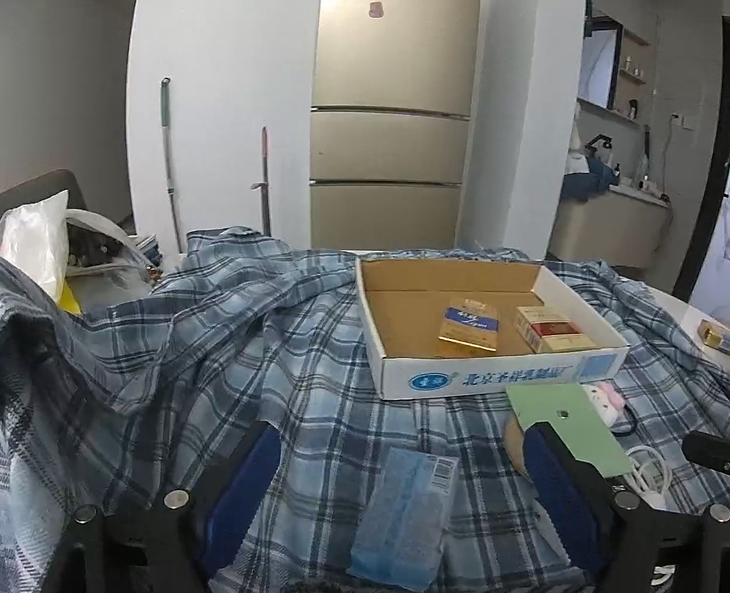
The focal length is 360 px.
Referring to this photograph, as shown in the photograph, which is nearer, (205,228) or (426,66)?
(426,66)

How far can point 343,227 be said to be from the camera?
1.232 m

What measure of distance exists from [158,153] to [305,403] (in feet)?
5.562

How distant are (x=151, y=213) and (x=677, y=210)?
113.25 inches

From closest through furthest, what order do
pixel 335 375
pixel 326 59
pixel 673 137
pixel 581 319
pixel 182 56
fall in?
pixel 335 375, pixel 581 319, pixel 326 59, pixel 182 56, pixel 673 137

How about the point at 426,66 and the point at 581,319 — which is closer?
the point at 581,319

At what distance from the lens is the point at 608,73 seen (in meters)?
1.451

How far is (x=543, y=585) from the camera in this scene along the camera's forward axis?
12.9 centimetres

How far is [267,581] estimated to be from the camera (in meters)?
0.134

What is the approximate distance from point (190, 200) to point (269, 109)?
567 millimetres

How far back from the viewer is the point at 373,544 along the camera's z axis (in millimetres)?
143

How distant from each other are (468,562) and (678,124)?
244.5cm

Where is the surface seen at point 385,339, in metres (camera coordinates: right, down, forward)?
(0.019, 0.040, 0.333)

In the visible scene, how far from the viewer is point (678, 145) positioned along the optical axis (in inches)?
54.07

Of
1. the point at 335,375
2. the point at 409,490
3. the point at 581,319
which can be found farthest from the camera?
the point at 581,319

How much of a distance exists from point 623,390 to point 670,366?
10.4 cm

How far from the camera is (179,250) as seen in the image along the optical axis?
65.70 inches

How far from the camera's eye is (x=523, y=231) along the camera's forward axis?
1407 millimetres

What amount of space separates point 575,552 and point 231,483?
0.083m

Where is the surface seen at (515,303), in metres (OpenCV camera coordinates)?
(0.183, 0.006, 0.412)

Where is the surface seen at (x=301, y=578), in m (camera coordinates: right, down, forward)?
(-0.037, 0.142, 0.141)

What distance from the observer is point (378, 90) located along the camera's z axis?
1018mm

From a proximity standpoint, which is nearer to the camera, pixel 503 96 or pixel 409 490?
pixel 409 490
